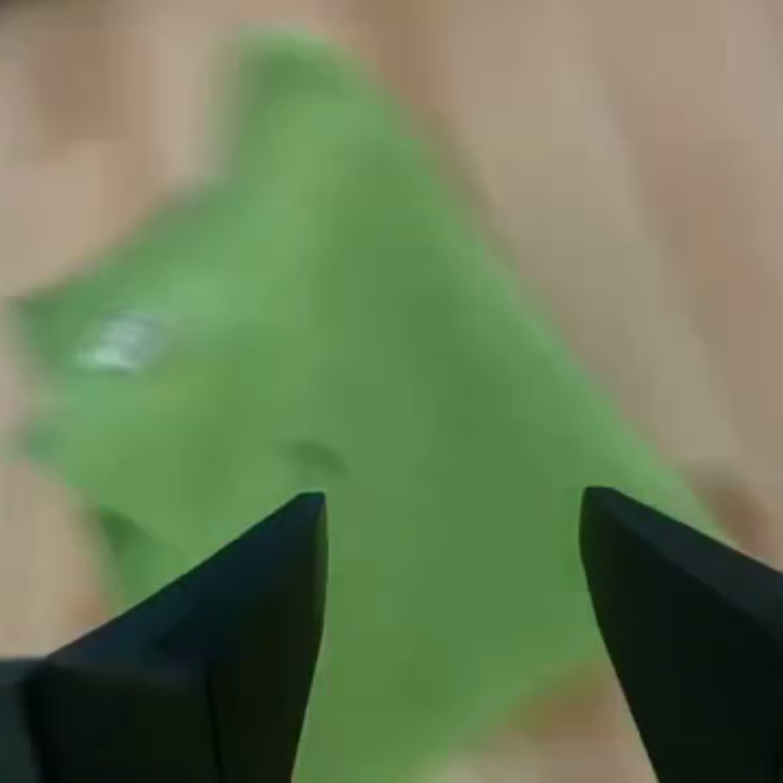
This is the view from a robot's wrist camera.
Estimate the straight-line distance from the gripper tips to the green towel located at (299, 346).
1: 7.1 cm
2: 20.7 cm
3: 4.2 cm
4: 12.1 cm
4
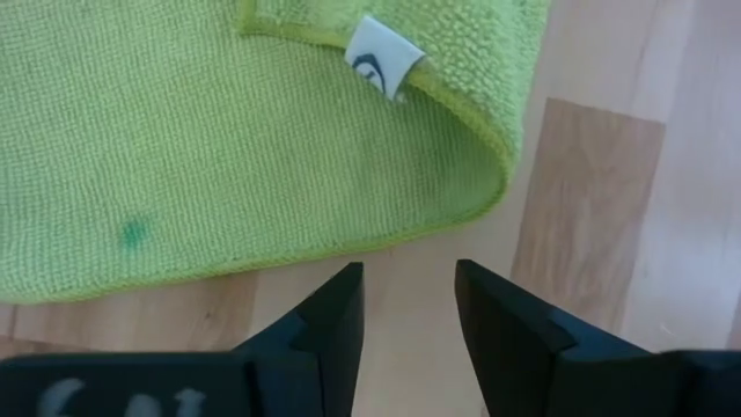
Estimate the straight-line distance from the gripper tips to the green towel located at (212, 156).
1: 22.5 cm
2: 13.0 cm
3: 7.5 cm
4: 39.0 cm
3
